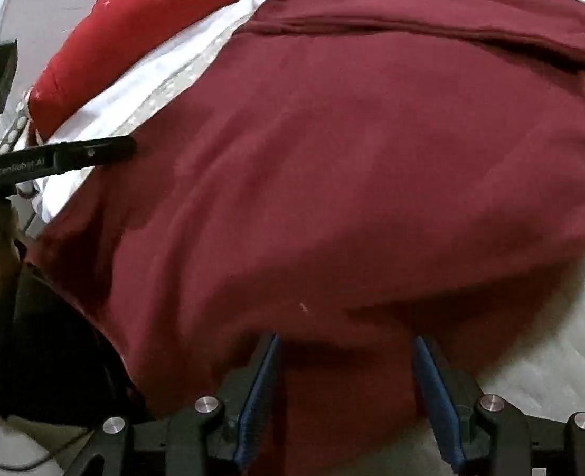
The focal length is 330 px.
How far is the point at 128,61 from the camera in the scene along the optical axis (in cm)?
46.2

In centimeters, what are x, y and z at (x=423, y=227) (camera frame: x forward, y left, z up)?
(12.7, -5.4, 0.5)

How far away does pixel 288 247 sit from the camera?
14.7 centimetres

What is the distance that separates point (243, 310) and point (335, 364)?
4.8 cm

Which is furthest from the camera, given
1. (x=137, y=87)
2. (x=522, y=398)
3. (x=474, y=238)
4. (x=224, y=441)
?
(x=137, y=87)

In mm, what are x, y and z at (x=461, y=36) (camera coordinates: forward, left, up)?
(194, -124, 162)

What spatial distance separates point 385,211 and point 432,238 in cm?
2.5

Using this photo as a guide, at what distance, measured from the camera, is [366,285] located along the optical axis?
0.127 metres

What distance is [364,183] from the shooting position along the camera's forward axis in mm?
152

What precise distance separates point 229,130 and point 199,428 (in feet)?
0.675

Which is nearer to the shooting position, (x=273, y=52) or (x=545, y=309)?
(x=545, y=309)

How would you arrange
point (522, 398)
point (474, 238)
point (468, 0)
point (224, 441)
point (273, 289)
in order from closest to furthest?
point (224, 441)
point (522, 398)
point (474, 238)
point (273, 289)
point (468, 0)

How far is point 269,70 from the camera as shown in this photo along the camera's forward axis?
26.3cm

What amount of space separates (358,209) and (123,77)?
52.9 centimetres

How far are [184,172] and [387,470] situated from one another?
0.700 ft

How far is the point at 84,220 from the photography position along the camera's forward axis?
21.6cm

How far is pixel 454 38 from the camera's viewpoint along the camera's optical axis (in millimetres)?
199

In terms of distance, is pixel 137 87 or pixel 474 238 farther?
pixel 137 87

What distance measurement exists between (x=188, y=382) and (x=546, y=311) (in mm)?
168

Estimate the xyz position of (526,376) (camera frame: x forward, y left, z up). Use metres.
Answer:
(0.092, -0.087, -0.053)

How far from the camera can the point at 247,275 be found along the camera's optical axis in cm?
14.9

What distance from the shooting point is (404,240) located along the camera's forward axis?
0.420 ft

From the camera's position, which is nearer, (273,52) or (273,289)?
(273,289)
